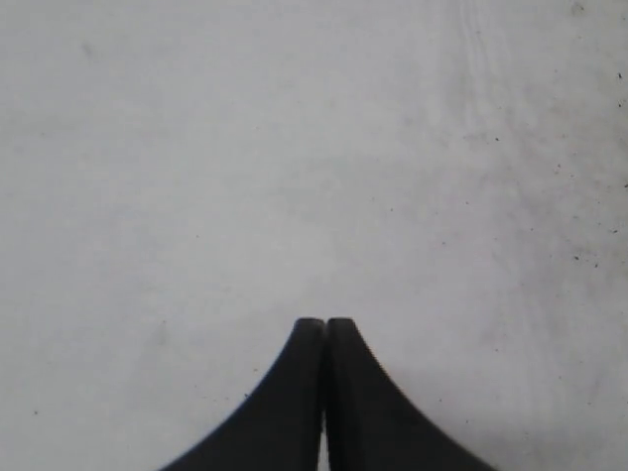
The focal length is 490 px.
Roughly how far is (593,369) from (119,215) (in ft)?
0.64

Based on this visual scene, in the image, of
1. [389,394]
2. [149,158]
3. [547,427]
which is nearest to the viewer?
[389,394]

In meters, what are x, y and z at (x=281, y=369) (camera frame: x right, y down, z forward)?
(-0.006, 0.024, 0.090)

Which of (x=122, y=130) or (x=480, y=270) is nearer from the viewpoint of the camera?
(x=480, y=270)

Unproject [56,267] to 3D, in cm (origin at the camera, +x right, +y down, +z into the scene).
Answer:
(-10.6, 1.3, 20.4)

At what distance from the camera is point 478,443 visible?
16.6 cm

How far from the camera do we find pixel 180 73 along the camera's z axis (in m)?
0.26

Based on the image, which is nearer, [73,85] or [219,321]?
[219,321]

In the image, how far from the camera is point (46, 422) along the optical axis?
0.571ft

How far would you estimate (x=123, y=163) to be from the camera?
0.23 m

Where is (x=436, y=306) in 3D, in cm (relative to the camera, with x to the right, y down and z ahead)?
(4.7, 2.7, 19.0)

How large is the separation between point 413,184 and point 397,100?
0.05 meters

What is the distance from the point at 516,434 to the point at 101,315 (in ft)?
0.51

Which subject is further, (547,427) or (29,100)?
(29,100)

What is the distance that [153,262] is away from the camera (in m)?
0.20

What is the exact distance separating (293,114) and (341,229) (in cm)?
7.1

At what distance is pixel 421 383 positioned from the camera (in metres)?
0.18

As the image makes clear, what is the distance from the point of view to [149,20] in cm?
28.2

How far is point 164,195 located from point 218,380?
0.09 m

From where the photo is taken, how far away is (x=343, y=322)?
4.38 inches

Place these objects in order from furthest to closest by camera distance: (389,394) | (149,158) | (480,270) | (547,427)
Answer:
(149,158) → (480,270) → (547,427) → (389,394)

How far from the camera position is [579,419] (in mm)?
169

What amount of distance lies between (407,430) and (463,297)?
0.420 feet
